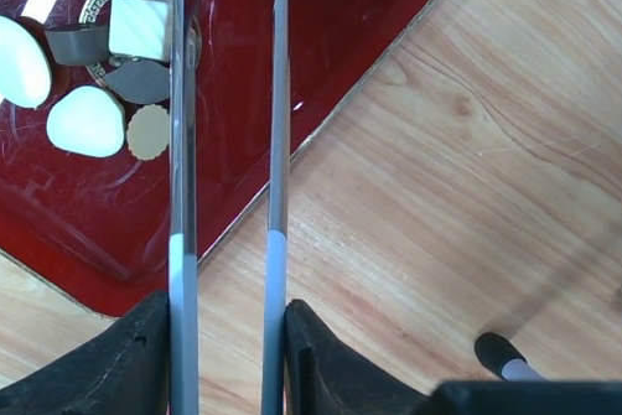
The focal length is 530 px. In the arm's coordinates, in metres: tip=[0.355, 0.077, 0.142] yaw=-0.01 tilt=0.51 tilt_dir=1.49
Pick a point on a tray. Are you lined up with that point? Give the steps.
Tray: at (70, 211)
Spot straight below the gripper: (230, 187)
Offset right in the picture ≈ -0.082 m
Offset up in the picture ≈ -0.012 m
Picture right, in the arm's axes = (cos(yaw), sin(yaw)) = (cos(-0.01), sin(-0.01)) = (1.000, -0.010)
Picture up, in the arm's axes = (-sin(yaw), cos(yaw)) = (0.010, 1.000)
Move = offset right · picture right + offset up · picture up = -0.082 · (1.000, -0.010) + (-0.012) · (0.010, 1.000) = (-0.082, -0.011) m
Target = tip + move = (0.355, 0.077) + (-0.082, -0.011) = (0.273, 0.066) m
Length of the move = √((-0.082)² + (-0.011)²) = 0.083 m
Lined up (within 0.02 m)? 0.083 ≥ 0.02, so no
